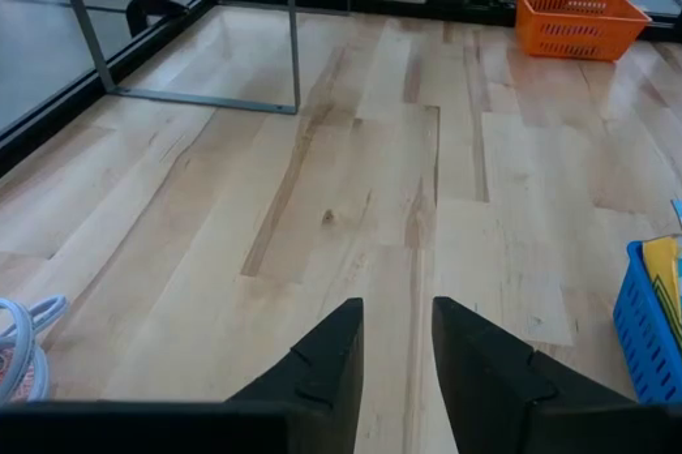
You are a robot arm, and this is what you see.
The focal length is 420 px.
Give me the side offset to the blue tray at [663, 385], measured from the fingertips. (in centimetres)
Right: 13.8 cm

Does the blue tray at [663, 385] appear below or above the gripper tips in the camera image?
Below

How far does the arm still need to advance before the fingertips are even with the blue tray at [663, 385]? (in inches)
Approx. 2.8 in

